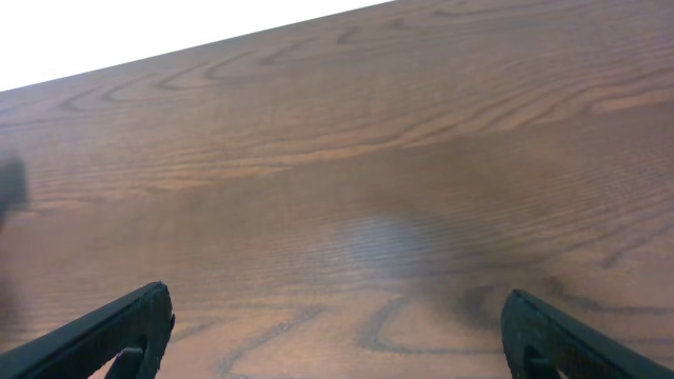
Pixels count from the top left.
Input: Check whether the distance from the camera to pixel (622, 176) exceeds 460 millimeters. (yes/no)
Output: No.
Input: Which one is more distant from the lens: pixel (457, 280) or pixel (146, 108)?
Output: Pixel (146, 108).
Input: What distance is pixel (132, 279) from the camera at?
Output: Around 390 millimeters.
